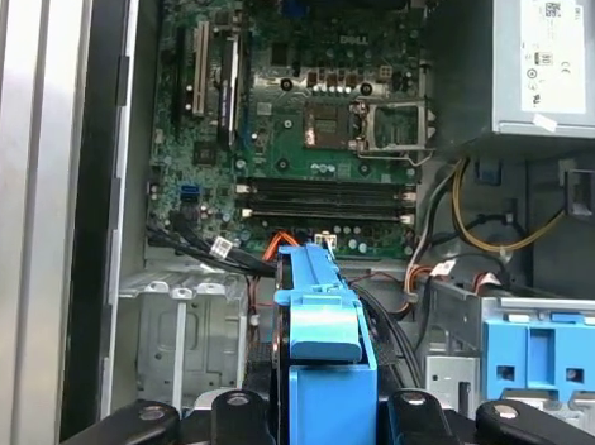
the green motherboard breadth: 9.5 inches
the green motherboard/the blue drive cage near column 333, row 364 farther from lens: The green motherboard
